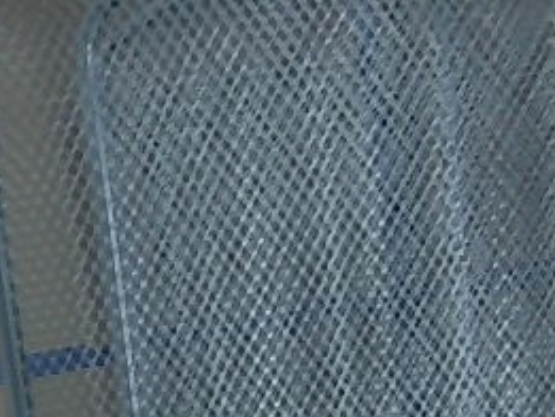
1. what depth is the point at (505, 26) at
37.5 cm
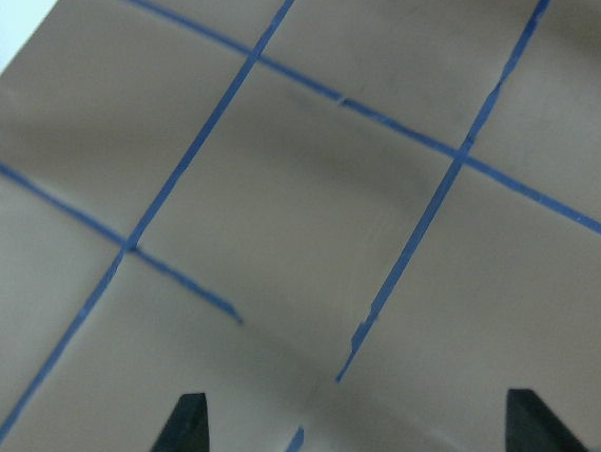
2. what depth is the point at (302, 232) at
47.8 cm
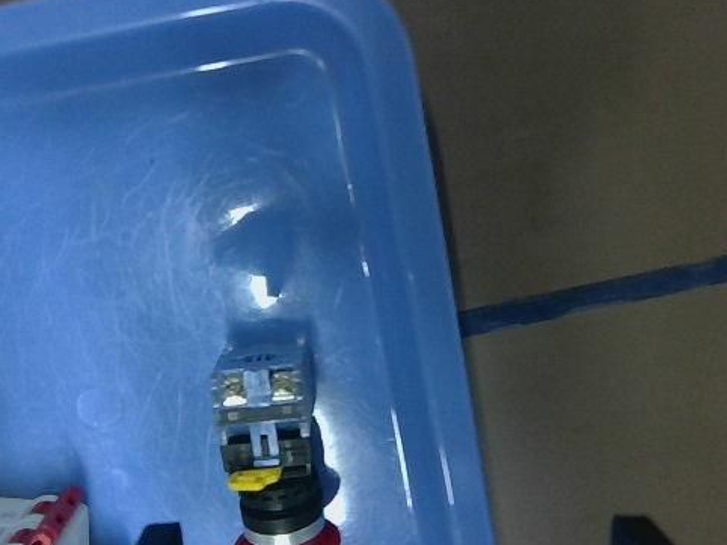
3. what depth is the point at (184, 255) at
24.8 cm
